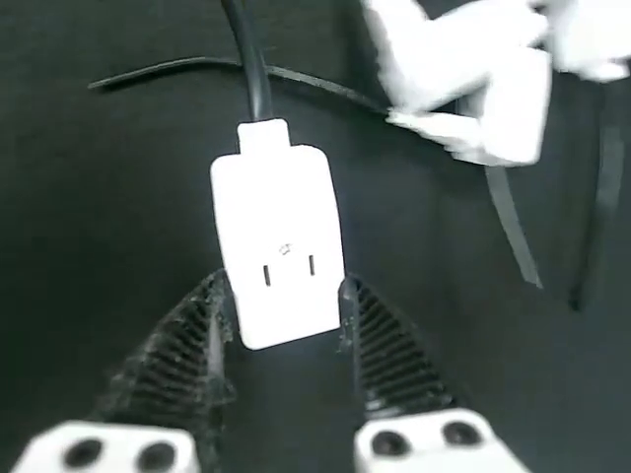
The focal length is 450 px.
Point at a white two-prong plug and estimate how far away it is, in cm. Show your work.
Position in the image: (277, 219)
Edge pixels: (259, 122), (299, 338)
Size in the image = sqrt((299 - 259)^2 + (338 - 122)^2) = 220 px
True size: about 6.2 cm
Depth = focal length * true size / size in the image = 450 * 6.2 / 220 = 12.7 cm
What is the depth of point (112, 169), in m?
0.19
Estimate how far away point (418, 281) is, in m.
0.24
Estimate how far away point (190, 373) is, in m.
0.09
